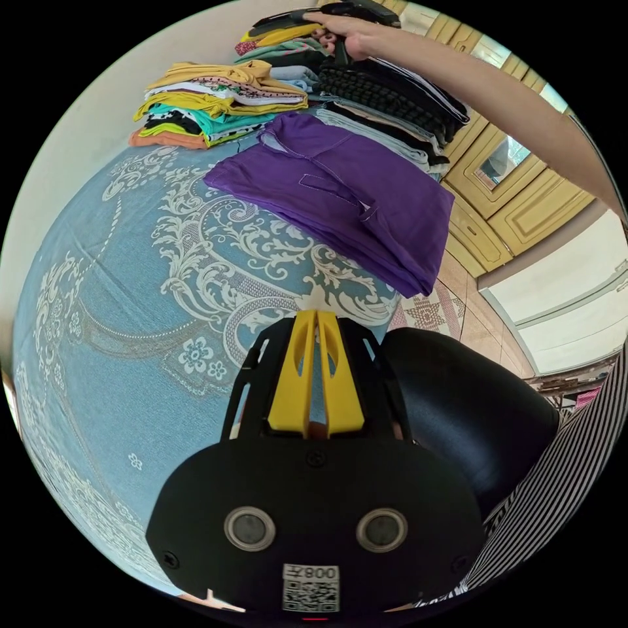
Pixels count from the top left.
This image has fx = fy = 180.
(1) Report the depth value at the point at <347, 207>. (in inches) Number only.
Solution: 7
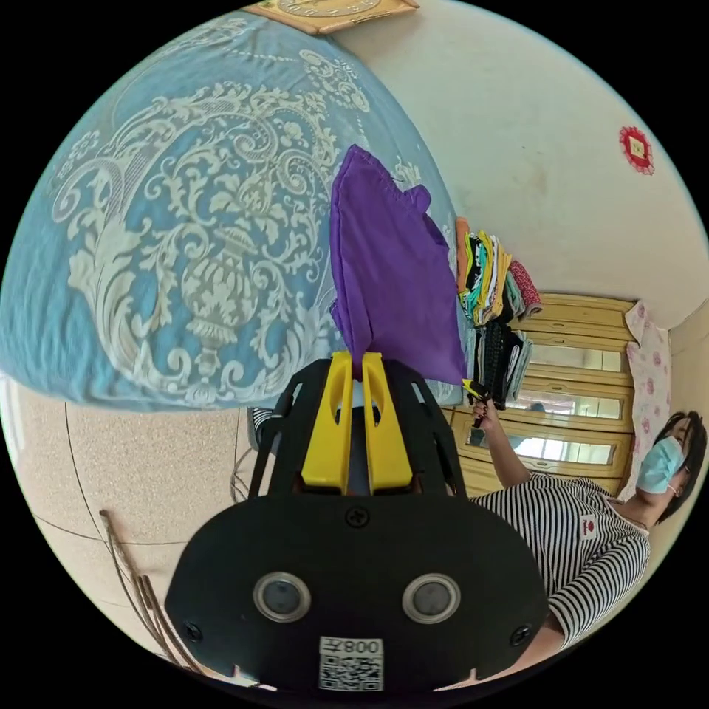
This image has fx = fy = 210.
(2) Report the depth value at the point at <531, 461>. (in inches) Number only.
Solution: 43
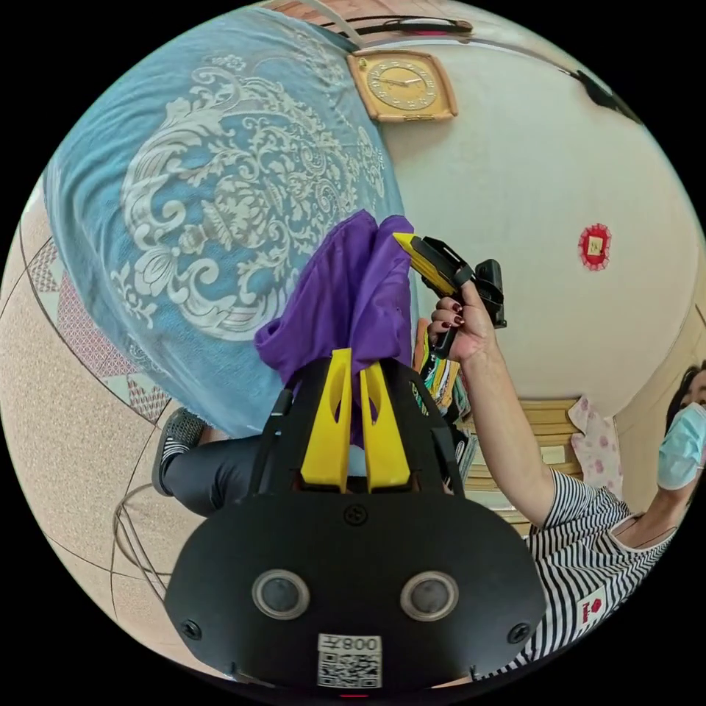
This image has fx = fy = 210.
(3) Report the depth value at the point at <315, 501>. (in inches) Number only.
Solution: 2
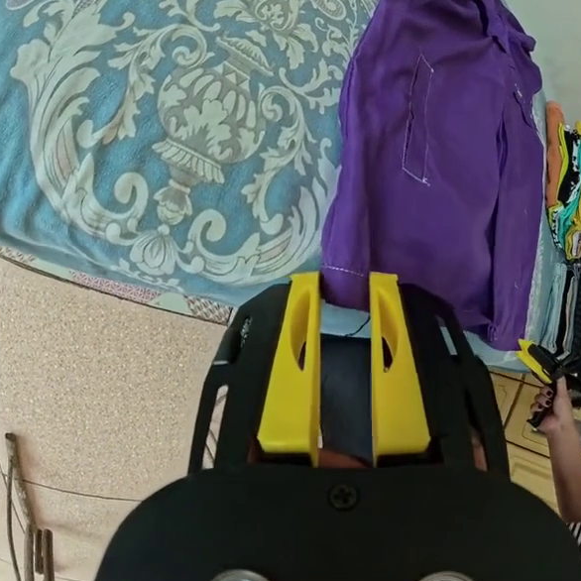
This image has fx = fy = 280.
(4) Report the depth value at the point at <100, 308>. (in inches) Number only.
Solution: 21
